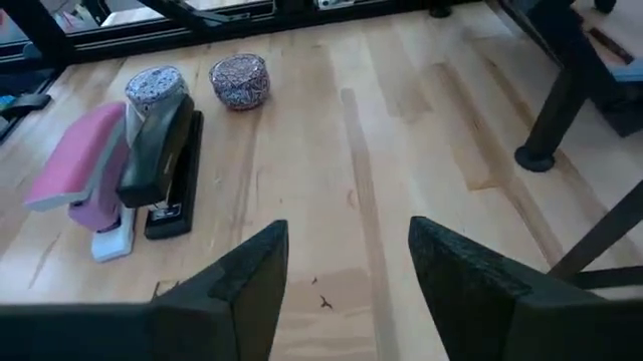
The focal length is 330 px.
Question: is the black stapler at column 157, row 187 right of your jaws?
Answer: No

Question: From the pink stapler at column 76, row 181, in which camera directions and by how much does the black stapler at column 157, row 187 lie? Left/right, up/down, forward/back please. Report lengths in mm.
Answer: Right: 50 millimetres / down: 4 millimetres / forward: 13 millimetres

